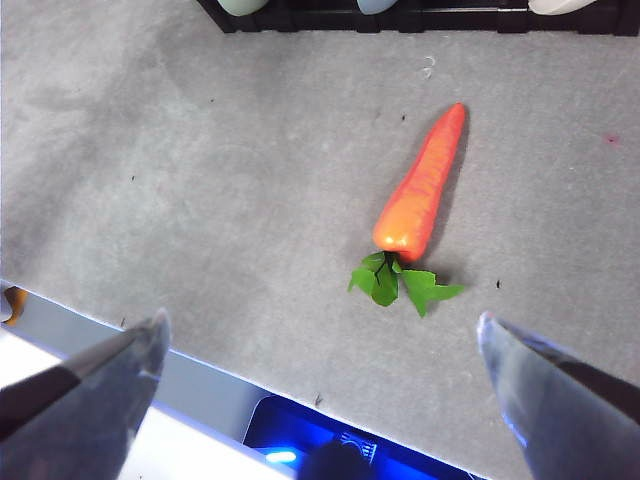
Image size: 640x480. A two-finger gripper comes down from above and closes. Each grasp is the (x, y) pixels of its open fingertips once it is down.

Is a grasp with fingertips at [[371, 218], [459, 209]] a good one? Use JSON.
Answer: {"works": true}

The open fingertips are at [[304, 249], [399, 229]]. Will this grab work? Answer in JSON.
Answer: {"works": false, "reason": "finger_hits_object"}

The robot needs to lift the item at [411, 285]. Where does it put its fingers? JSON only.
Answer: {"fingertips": [[379, 207], [458, 203]]}

